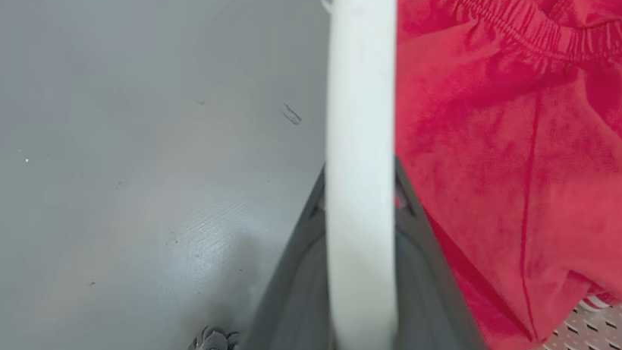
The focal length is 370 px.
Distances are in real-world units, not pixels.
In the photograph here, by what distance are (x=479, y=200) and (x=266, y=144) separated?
0.267 meters

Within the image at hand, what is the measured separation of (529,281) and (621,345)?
0.340 feet

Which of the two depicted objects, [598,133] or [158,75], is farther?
[158,75]

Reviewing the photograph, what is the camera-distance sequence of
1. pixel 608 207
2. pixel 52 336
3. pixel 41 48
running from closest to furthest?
pixel 608 207 < pixel 41 48 < pixel 52 336

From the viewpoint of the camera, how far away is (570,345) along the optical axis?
189 millimetres

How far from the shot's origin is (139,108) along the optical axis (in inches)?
14.67

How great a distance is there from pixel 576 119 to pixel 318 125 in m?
0.264

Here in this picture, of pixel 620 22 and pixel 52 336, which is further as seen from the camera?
pixel 52 336

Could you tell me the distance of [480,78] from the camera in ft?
0.516

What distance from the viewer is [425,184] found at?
0.512ft

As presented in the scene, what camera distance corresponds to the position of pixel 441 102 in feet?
0.518

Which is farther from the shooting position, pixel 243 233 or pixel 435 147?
pixel 243 233

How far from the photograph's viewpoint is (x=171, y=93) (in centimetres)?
37.1

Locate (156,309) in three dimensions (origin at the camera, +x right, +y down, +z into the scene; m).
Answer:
(-0.170, 0.148, 0.444)

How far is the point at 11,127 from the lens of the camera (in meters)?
0.377

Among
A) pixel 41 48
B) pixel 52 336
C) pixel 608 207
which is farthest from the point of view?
pixel 52 336

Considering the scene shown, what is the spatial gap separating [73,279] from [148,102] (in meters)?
0.216

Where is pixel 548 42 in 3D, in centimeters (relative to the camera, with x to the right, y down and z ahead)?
(10.6, -5.9, 15.3)

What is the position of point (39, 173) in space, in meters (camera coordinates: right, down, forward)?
(-0.266, -0.002, 0.390)

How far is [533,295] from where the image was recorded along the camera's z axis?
143 millimetres

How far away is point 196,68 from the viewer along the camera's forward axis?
14.41 inches

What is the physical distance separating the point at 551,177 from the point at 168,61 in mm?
340

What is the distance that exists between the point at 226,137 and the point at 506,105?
0.286 m
